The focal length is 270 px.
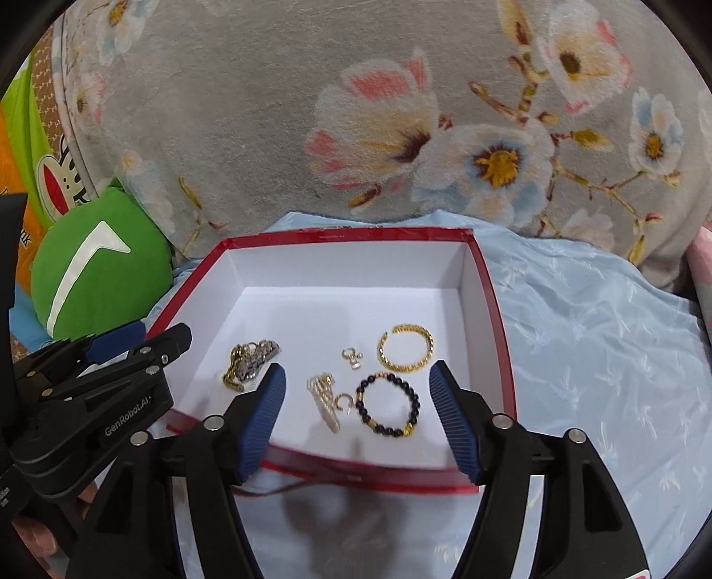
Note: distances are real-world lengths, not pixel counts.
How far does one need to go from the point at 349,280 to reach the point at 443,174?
19.6 cm

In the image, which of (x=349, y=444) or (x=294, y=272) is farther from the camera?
(x=294, y=272)

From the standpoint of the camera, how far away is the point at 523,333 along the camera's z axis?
0.945ft

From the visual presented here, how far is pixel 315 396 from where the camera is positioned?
0.848 feet

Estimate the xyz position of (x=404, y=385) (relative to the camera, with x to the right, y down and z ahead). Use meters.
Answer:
(0.045, 0.082, 0.253)

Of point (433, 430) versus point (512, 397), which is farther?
point (433, 430)

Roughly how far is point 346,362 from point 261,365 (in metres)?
0.10

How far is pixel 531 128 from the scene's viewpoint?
0.25 meters

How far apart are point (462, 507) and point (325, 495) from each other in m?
0.11

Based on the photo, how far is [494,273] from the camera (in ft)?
1.07

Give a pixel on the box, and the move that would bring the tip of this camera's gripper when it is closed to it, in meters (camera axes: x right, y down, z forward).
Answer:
[478,327], offset (0.115, -0.010, 0.117)

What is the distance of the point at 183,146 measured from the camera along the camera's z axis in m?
0.31

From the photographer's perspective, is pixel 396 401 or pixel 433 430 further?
pixel 396 401

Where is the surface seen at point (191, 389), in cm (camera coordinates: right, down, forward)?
(-20.1, 10.8, 27.8)

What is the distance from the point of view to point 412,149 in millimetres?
314

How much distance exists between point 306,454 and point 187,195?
44.4 centimetres

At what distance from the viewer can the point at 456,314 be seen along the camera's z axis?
1.026 feet

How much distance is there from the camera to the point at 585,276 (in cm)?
30.1
